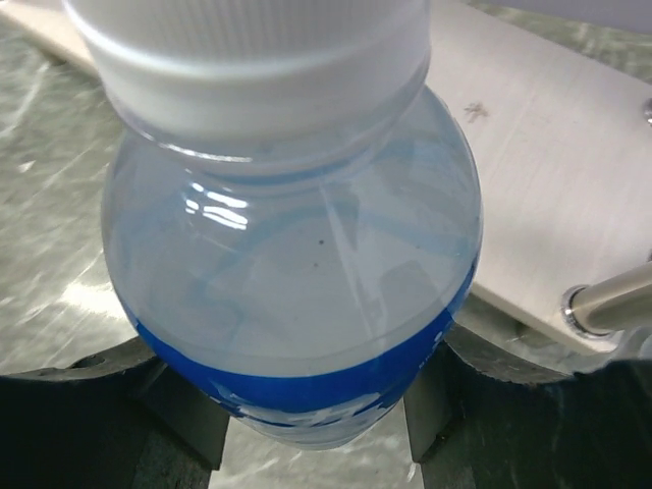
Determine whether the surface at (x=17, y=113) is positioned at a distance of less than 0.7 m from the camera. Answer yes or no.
yes
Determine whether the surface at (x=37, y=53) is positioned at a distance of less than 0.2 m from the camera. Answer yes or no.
no
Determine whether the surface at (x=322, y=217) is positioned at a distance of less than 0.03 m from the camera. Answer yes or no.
no
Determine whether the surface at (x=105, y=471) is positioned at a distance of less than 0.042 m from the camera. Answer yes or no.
no
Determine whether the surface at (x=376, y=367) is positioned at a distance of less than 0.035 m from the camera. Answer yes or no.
no
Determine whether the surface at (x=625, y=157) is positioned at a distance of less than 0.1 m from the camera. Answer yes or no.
no
